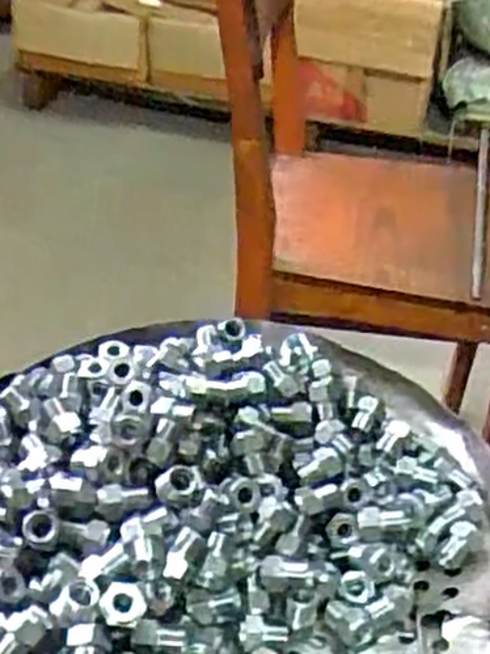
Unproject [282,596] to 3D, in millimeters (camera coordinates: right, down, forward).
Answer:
(23, 166, 534)

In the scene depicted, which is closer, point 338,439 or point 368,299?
point 338,439

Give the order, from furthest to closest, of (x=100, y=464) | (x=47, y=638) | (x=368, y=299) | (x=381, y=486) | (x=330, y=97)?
(x=330, y=97) > (x=368, y=299) > (x=381, y=486) > (x=100, y=464) > (x=47, y=638)

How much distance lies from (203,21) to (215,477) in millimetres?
2108

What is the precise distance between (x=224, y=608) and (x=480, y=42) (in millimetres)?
2373

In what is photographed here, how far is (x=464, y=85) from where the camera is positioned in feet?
7.812

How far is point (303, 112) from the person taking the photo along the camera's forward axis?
2.651m

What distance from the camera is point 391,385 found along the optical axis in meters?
0.682

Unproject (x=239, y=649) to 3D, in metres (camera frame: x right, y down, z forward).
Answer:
(-0.004, 0.189, 0.510)

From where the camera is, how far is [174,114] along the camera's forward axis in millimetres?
2660

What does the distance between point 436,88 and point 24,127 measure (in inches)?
46.30

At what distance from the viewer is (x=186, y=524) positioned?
1.665 feet

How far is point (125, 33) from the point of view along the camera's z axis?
2.612 metres

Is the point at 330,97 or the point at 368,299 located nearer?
the point at 368,299

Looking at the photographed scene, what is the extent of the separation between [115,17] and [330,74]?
65.3cm

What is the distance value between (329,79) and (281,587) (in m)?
2.057

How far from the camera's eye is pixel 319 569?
1.765 feet

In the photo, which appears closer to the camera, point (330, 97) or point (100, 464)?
point (100, 464)

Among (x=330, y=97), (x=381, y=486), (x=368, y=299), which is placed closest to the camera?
(x=381, y=486)

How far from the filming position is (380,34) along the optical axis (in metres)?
2.325

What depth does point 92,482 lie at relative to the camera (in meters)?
0.516

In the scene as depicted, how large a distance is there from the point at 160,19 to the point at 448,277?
1730 mm

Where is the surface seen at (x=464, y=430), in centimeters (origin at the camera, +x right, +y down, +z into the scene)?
(16.4, 7.7, 65.2)
